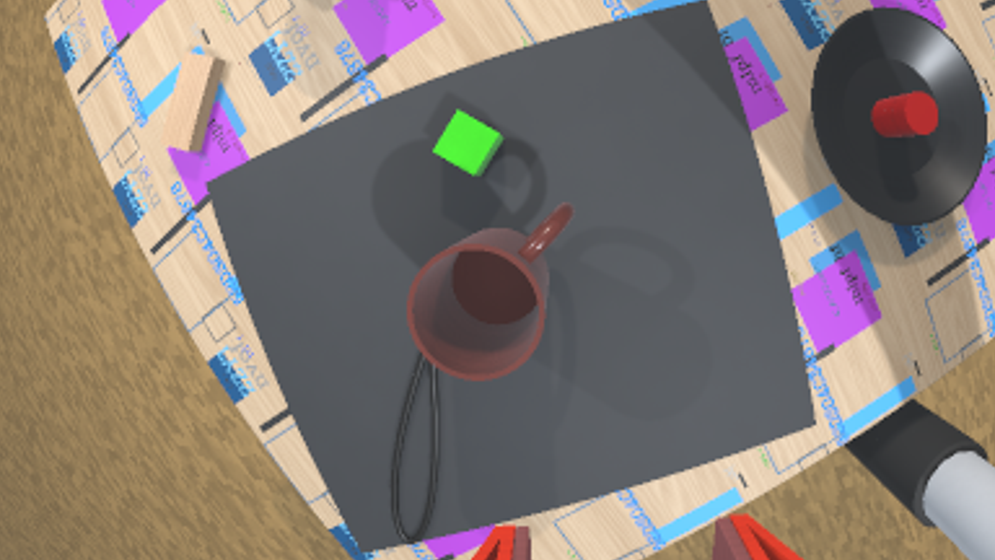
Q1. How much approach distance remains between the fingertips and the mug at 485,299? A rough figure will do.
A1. 31 cm

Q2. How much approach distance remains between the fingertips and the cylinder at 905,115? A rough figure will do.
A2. 26 cm

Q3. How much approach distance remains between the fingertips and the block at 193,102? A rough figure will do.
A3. 29 cm

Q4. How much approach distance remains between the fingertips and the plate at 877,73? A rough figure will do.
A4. 30 cm

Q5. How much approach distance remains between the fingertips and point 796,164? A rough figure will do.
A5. 31 cm

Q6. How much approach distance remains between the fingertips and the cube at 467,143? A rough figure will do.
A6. 28 cm

